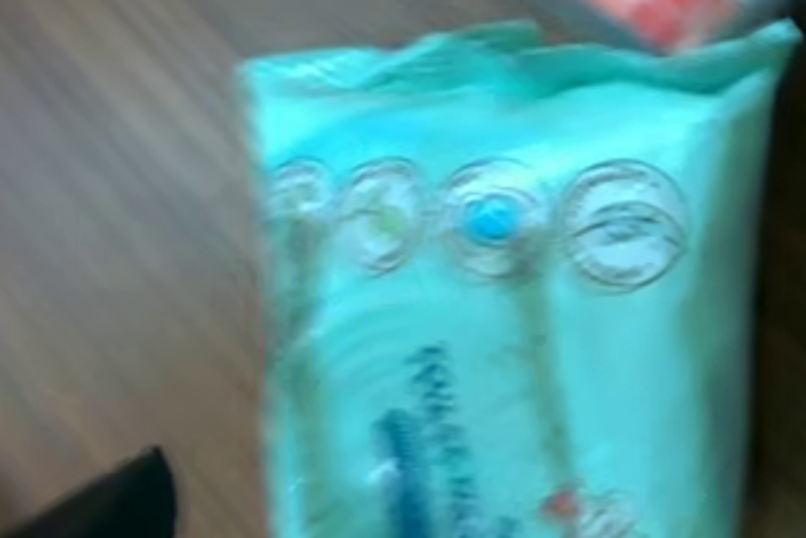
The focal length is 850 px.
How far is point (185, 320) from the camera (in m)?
0.17
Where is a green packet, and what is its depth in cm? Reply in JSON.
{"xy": [510, 183], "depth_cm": 10.3}
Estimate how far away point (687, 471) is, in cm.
10.0
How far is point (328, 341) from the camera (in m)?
0.11
